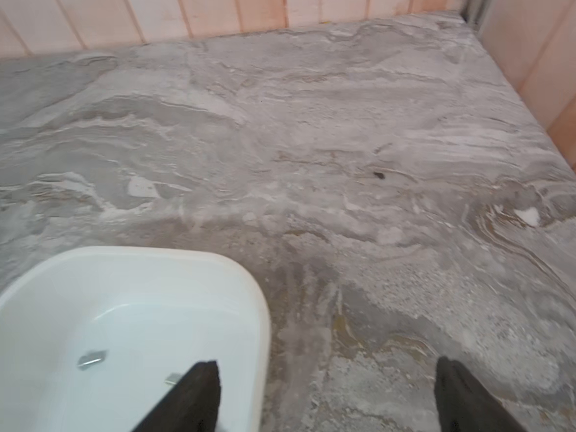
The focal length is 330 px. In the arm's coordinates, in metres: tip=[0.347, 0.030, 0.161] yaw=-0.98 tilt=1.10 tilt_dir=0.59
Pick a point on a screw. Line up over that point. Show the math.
Screw: at (92, 359)
Spot straight below the gripper: (331, 418)
Offset right in the picture ≈ -0.170 m
Offset up in the picture ≈ 0.031 m
Picture right, in the arm's axes = (cos(yaw), sin(yaw)) = (cos(-0.98), sin(-0.98)) = (0.557, -0.830)
Picture up, in the arm's axes = (-sin(yaw), cos(yaw)) = (0.830, 0.557)
Move = offset right · picture right + offset up · picture up = -0.170 · (0.557, -0.830) + 0.031 · (0.830, 0.557) = (-0.069, 0.158) m
Goal = tip + move = (0.347, 0.030) + (-0.069, 0.158) = (0.278, 0.188) m
Length of the move = √((-0.069)² + 0.158²) = 0.172 m
Lined up to begin with (within 0.02 m)? 0.172 ≥ 0.02, so no
